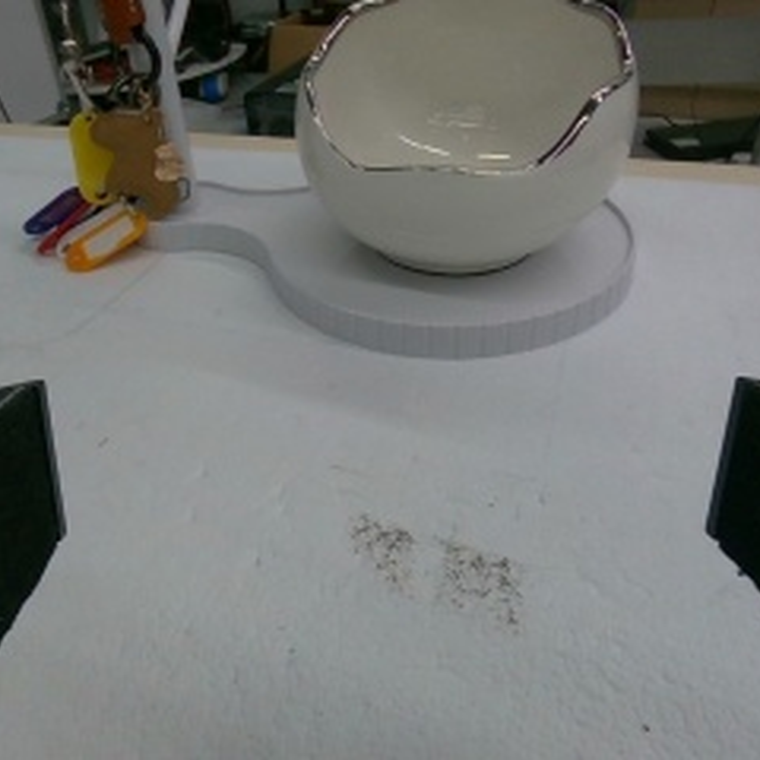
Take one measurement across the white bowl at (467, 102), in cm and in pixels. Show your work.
Real size ≈ 12.2 cm
Opposite edges: (299, 136), (628, 136)
Apparent size = 628 - 299 = 329 px
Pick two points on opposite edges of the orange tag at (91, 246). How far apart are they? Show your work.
Real size ≈ 4.5 cm
Opposite edges: (66, 265), (137, 212)
Apparent size = √((137 - 66)² + (265 - 212)²) = 89 px
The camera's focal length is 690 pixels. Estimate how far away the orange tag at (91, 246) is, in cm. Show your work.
Depth = focal length · real size / apparent size = 690 · 4.5 / 89 = 34.9 cm
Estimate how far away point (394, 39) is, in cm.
30.4
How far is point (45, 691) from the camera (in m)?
0.174
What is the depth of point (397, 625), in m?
0.181
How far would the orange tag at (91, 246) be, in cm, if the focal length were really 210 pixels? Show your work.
Depth = focal length · real size / apparent size = 210 · 4.5 / 89 = 10.6 cm
